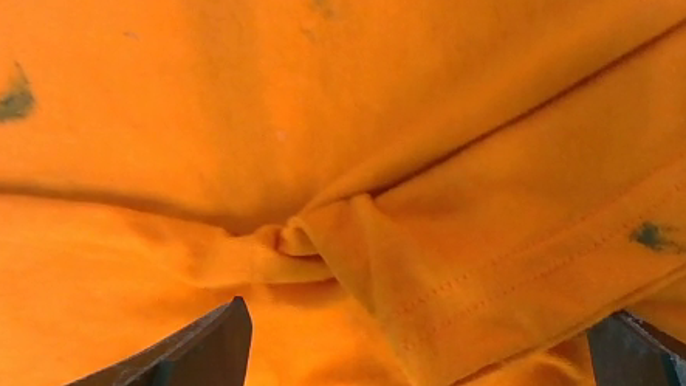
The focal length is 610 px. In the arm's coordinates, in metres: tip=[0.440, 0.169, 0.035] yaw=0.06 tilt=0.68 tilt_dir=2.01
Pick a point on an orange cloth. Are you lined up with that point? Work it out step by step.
Orange cloth: at (440, 110)
Going straight down, the gripper lands at: (421, 313)
Gap right in the picture ≈ 0.002 m
Gap up in the picture ≈ 0.049 m
Picture right, in the arm's axes = (cos(yaw), sin(yaw)) = (cos(0.06), sin(0.06)) = (0.998, 0.060)
Picture up, in the arm's axes = (-sin(yaw), cos(yaw)) = (-0.060, 0.998)
Move = gap right * picture right + gap up * picture up = 0.002 * (0.998, 0.060) + 0.049 * (-0.060, 0.998) = (-0.001, 0.049) m
New position = tip + move = (0.440, 0.169) + (-0.001, 0.049) = (0.439, 0.218) m
Distance to move = sqrt((-0.001)^2 + 0.049^2) = 0.049 m
Lined up (within 0.02 m)? 0.049 >= 0.02, so no
